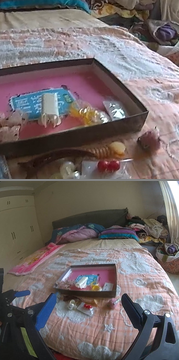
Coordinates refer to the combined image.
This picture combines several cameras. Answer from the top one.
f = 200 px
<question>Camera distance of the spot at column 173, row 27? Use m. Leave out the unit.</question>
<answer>1.601</answer>
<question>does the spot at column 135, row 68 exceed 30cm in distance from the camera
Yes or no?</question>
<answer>Yes</answer>
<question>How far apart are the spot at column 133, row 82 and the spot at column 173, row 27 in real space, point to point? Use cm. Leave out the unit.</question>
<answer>136.2</answer>
